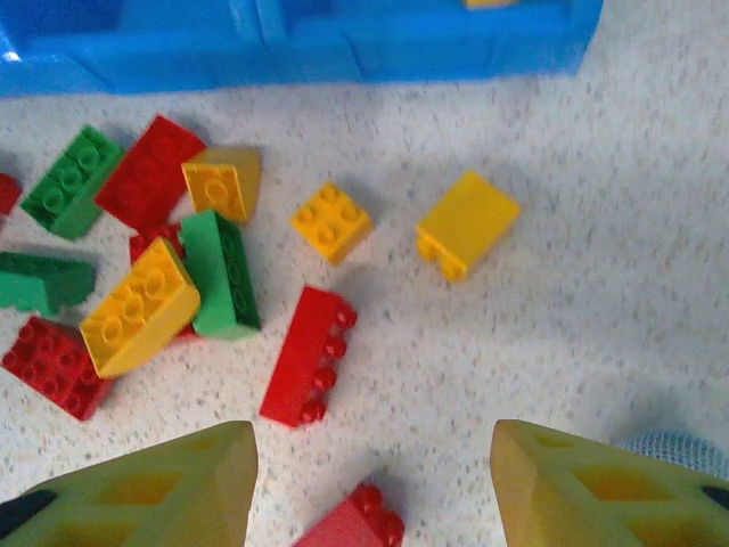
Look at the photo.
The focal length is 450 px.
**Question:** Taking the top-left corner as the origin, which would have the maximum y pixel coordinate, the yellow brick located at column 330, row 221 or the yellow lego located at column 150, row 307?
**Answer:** the yellow lego

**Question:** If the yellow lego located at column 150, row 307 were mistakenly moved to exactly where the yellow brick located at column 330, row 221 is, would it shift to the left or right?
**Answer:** right

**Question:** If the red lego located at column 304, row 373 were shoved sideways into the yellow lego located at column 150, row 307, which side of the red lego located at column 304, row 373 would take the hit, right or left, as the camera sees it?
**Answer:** left

